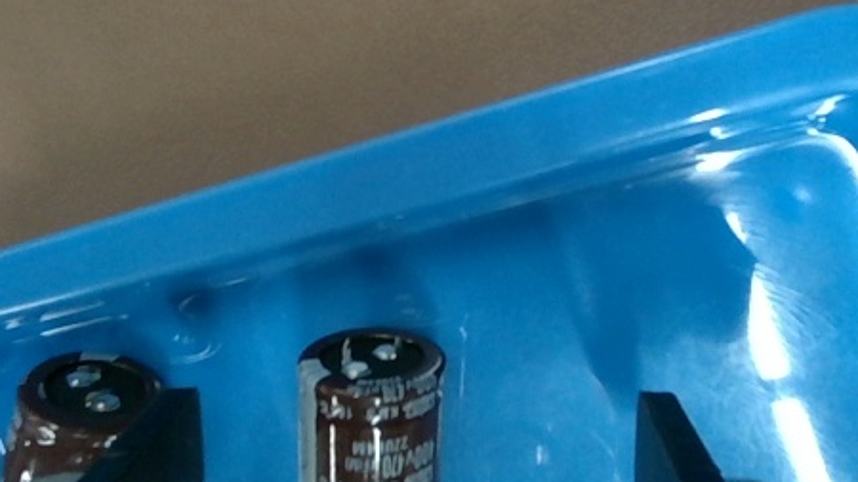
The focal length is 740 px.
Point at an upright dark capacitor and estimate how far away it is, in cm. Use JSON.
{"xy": [370, 450], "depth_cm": 13.8}
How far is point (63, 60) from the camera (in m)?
0.169
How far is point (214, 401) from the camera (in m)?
0.175
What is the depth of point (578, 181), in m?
0.153
